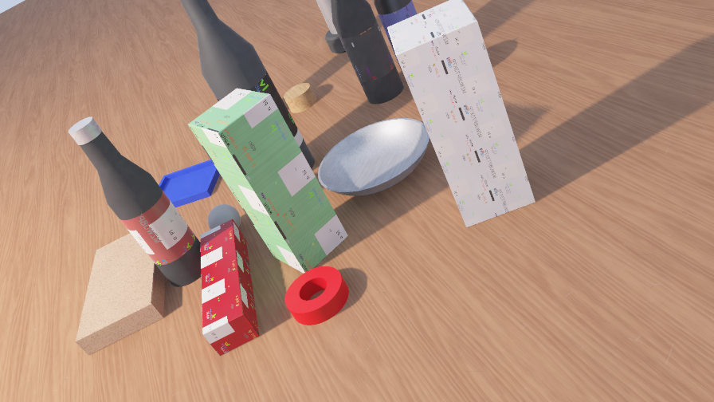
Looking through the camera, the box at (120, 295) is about 79.4 centimetres away.
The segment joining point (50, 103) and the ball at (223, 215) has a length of 127.6 centimetres.
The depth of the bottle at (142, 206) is 73.8 centimetres.
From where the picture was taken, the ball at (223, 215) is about 82.8 centimetres away.
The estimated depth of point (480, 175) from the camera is 63.5 centimetres.
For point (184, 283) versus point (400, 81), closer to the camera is point (184, 283).
